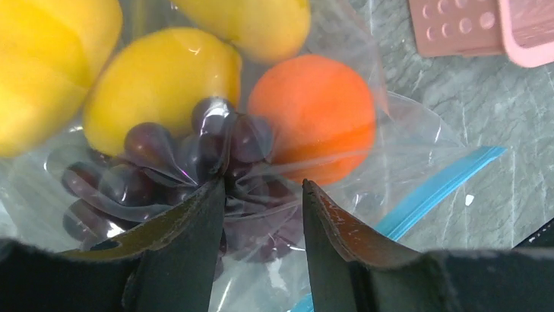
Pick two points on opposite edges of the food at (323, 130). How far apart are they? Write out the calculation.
Real span: about 6.9 cm
Endpoints: (289, 60), (345, 176)
Apparent span = sqrt((345 - 289)^2 + (176 - 60)^2) = 129 px
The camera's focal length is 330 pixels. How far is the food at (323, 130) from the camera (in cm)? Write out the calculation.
Distance from the camera = focal length * real span / apparent span = 330 * 6.9 / 129 = 17.7 cm
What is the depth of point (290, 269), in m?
0.252
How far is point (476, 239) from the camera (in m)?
0.291
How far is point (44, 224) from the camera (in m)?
0.205
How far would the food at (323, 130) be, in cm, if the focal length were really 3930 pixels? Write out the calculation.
Distance from the camera = focal length * real span / apparent span = 3930 * 6.9 / 129 = 210.2 cm
